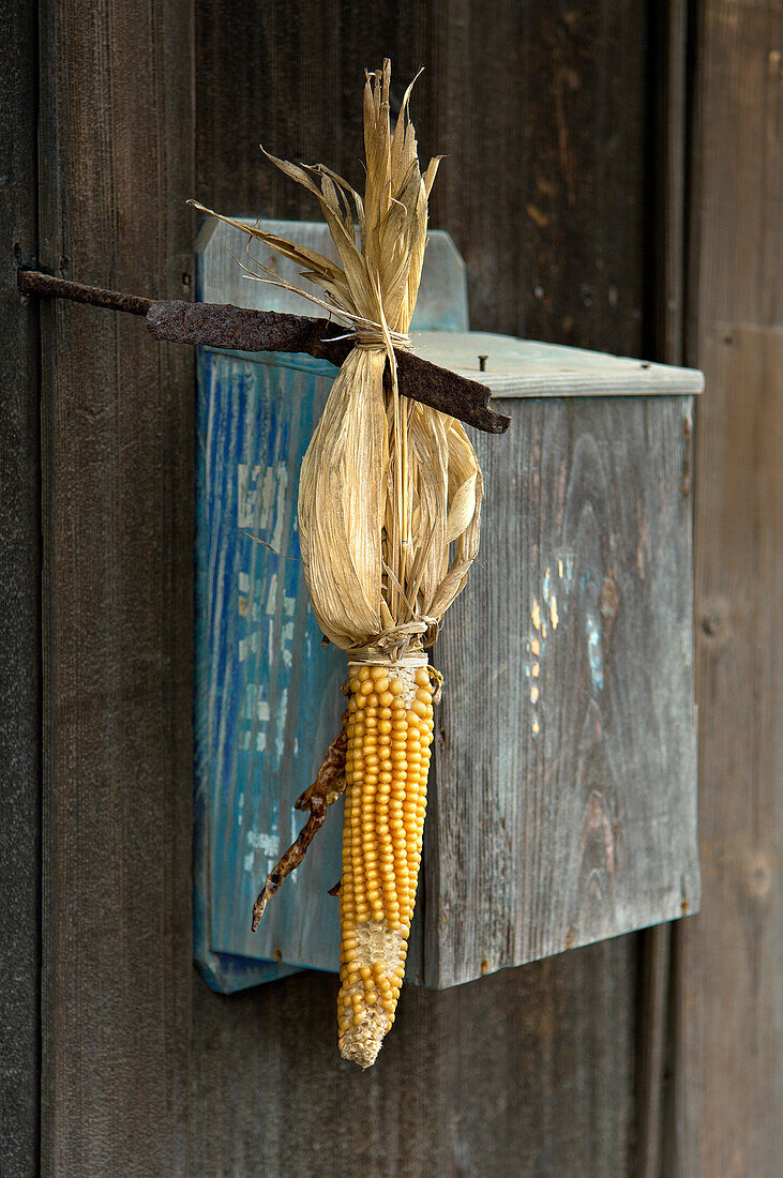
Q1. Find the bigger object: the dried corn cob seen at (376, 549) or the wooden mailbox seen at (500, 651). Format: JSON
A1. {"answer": "dried corn cob"}

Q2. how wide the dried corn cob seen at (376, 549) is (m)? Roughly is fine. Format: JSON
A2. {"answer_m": 0.07}

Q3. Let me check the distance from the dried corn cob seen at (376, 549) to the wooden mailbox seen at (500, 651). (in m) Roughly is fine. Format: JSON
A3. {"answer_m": 0.12}

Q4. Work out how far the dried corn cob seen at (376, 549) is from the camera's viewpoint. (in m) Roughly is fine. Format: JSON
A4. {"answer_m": 0.80}

